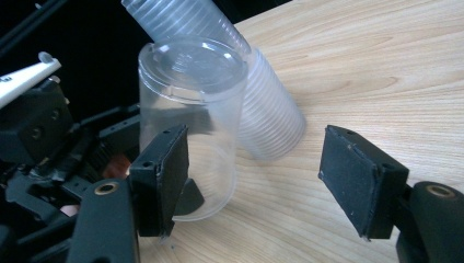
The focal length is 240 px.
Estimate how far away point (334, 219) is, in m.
0.17
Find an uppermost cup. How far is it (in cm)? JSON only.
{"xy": [167, 19], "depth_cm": 15.9}
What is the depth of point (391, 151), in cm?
17.6
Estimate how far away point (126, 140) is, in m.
0.18
